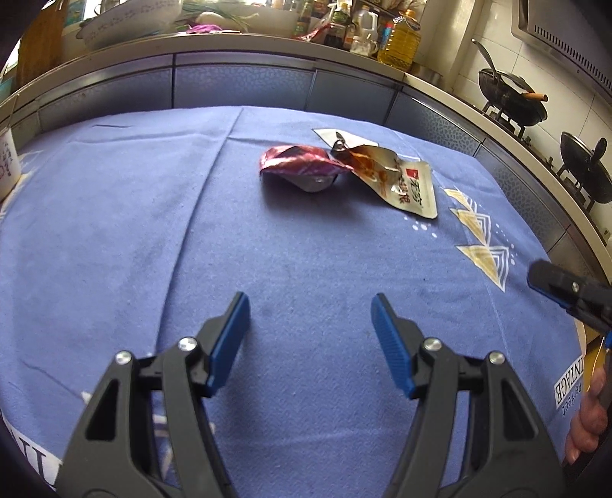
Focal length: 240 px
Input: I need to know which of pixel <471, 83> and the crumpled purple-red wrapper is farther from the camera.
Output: pixel <471, 83>
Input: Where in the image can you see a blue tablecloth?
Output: <152, 229>
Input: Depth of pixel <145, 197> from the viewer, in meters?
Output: 0.154
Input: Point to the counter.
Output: <244, 57>
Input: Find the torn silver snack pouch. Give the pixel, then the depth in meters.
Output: <397, 179>, 0.227 meters
